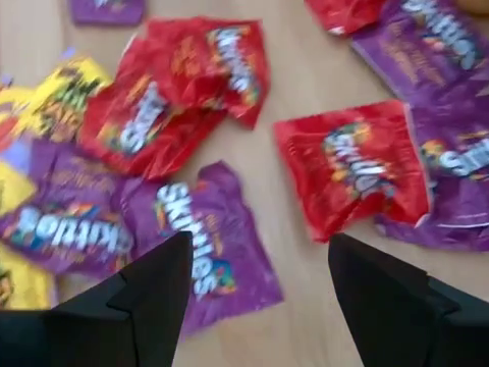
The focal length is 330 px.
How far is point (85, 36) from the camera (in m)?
0.219
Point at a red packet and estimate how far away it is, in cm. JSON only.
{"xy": [348, 153], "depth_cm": 16.9}
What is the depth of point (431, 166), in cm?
16.6
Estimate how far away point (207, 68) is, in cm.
18.2
